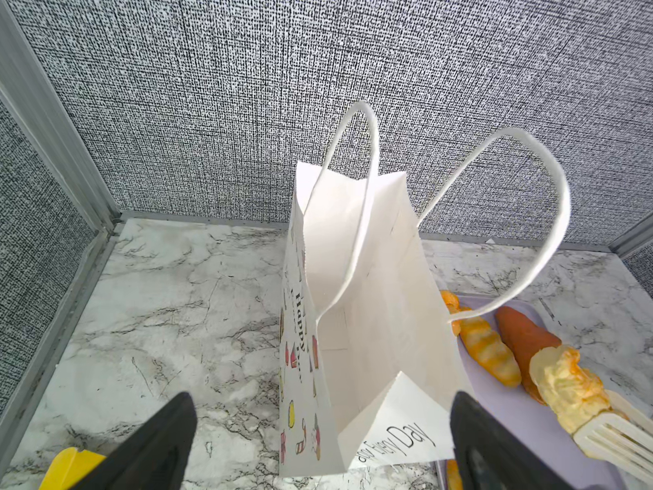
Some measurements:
Depth to the spot at 203,420, please. (in cm)
Answer:
34.2cm
Which has the larger depth value, the spot at 185,344 or the spot at 412,158?
Answer:
the spot at 412,158
For the spot at 211,157 and the spot at 434,408, whose distance to the camera is larger?
Answer:
the spot at 211,157
Estimate the camera's range to the spot at 502,446. (in cm)
Answer:
6.7cm
So how far away from us is the spot at 138,399 in this picture, in cm?
Answer:
34.1cm
